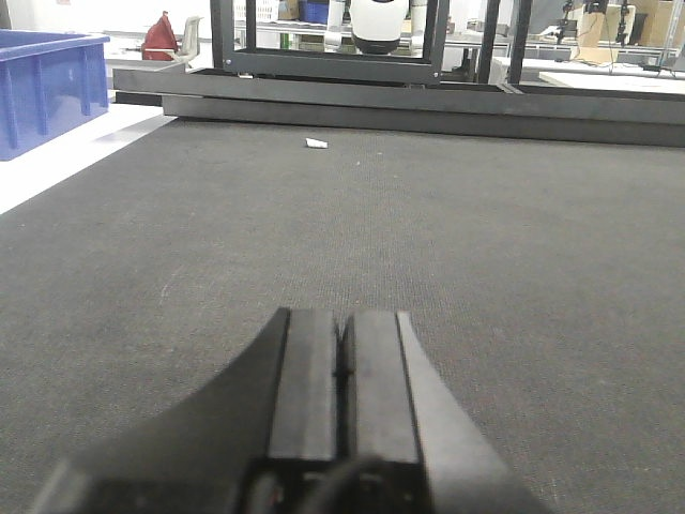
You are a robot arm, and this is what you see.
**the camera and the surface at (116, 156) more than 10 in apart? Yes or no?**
Yes.

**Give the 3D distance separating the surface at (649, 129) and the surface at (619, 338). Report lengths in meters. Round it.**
~0.70 m

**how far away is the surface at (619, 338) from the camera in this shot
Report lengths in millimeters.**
That's 375 mm.

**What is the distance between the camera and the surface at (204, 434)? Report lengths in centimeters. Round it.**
Roughly 7 cm from the viewpoint.

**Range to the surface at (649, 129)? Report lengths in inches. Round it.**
Close to 37 in.

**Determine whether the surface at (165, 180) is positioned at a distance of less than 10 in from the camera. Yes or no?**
No.

